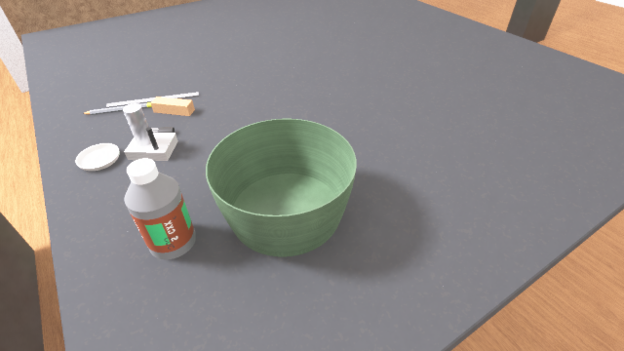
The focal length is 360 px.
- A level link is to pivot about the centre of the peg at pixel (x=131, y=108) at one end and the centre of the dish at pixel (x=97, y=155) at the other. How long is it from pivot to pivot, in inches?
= 3.1
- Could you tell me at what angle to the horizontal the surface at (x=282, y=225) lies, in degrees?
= 85
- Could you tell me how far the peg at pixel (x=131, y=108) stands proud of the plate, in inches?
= 2.7
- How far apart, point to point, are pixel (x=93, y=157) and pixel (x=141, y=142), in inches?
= 3.6
